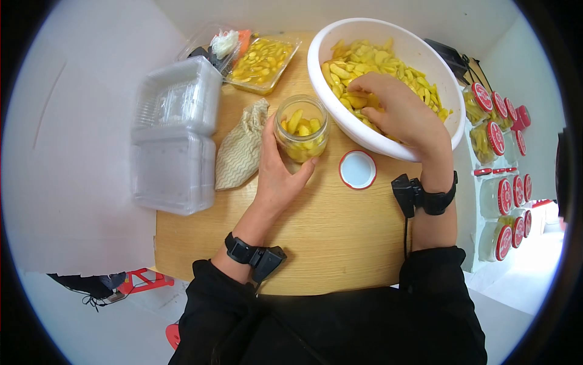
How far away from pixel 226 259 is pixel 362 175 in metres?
0.279

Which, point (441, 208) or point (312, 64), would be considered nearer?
point (441, 208)

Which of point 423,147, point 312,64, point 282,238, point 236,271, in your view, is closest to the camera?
point 423,147

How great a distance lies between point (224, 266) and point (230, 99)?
0.339 metres

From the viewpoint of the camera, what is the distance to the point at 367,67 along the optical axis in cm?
29.0

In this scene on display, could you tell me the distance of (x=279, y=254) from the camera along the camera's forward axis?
0.277 metres

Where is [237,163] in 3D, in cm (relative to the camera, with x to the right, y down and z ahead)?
(-8.7, -2.1, 32.6)

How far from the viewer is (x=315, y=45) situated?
0.251 meters

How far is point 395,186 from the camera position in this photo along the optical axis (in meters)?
0.238

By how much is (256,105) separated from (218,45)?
17.8cm

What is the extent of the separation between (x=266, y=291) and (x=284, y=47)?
1.720ft

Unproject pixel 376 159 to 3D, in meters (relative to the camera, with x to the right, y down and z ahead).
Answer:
(0.178, -0.032, 0.335)

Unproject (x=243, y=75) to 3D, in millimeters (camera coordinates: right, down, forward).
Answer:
(-91, -215, 357)

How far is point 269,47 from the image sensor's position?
1.190 ft

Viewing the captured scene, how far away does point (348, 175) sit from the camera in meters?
0.328

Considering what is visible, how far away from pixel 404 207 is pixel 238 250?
0.884 feet

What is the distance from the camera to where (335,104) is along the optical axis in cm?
22.8

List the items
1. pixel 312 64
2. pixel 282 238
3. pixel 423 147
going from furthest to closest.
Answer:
1. pixel 282 238
2. pixel 312 64
3. pixel 423 147

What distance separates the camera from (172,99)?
0.309 m

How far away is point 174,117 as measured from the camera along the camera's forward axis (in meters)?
0.307

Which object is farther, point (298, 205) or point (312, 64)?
point (298, 205)

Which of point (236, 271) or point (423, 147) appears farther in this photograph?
point (236, 271)

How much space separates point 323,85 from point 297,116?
75 mm
